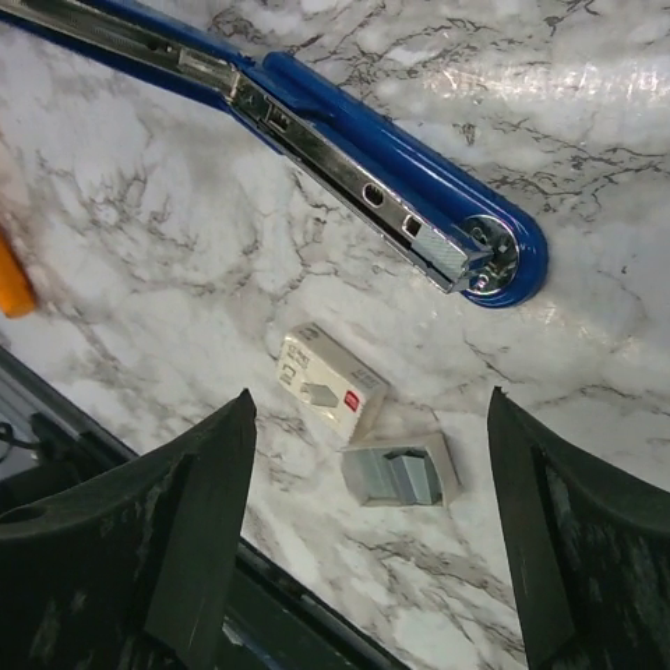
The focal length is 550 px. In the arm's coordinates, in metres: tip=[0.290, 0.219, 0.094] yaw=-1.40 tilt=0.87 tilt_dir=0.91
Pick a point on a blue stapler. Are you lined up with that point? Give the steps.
Blue stapler: at (472, 243)
Where the gripper would land, going straight down: (508, 344)
Gap right in the image ≈ -0.004 m
Gap up in the image ≈ 0.039 m
Image right, in the arm's axes = (cos(yaw), sin(yaw)) = (cos(-1.40), sin(-1.40)) = (0.170, -0.985)
Image up, in the arm's axes = (-sin(yaw), cos(yaw)) = (0.985, 0.170)
Move = gap right × image right + gap up × image up = -0.004 × (0.170, -0.985) + 0.039 × (0.985, 0.170) = (0.038, 0.011) m
Target = tip + move = (0.290, 0.219) + (0.038, 0.011) = (0.328, 0.230) m
Length of the move = √(0.038² + 0.011²) = 0.040 m
Lined up (within 0.02 m)? 0.040 ≥ 0.02, so no
